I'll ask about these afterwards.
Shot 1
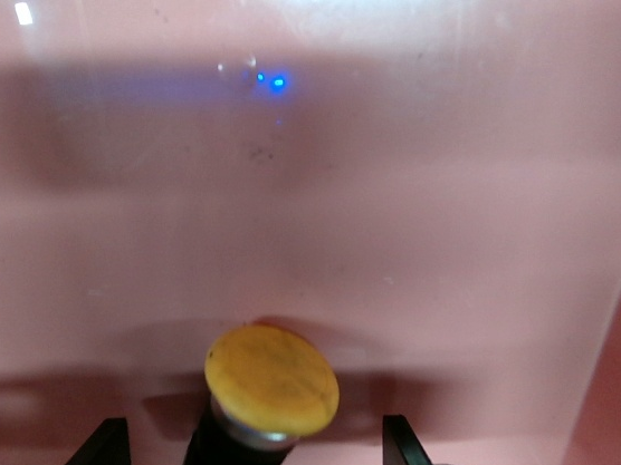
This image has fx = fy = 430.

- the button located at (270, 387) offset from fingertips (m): right 0.01, up 0.03, back 0.05
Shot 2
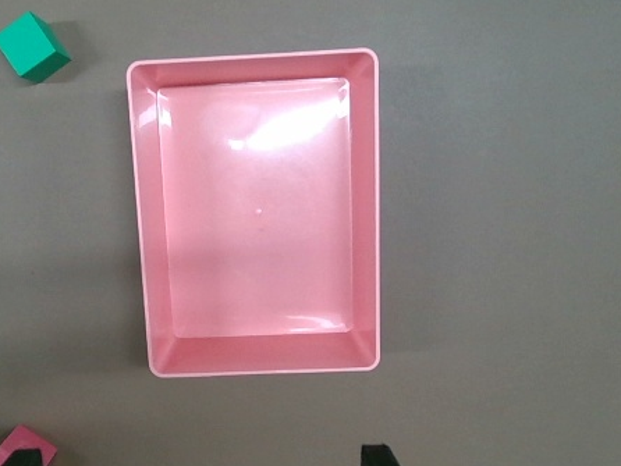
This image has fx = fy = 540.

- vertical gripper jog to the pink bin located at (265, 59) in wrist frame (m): up 0.21
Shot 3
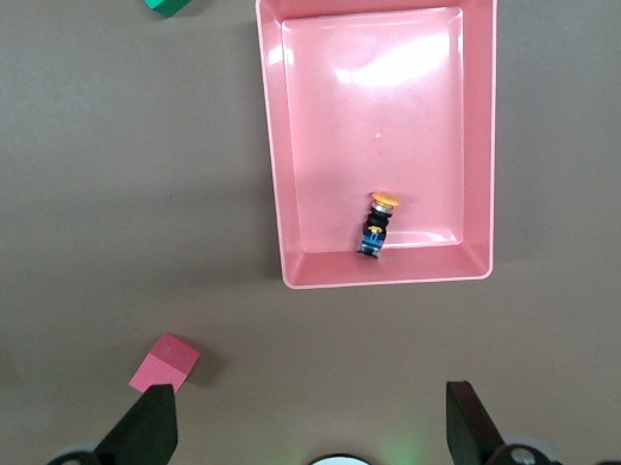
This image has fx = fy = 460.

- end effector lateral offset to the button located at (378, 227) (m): right 0.06
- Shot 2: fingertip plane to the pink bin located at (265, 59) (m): 0.38
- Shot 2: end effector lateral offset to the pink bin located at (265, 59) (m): right 0.04
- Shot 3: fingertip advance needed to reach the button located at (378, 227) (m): 0.42
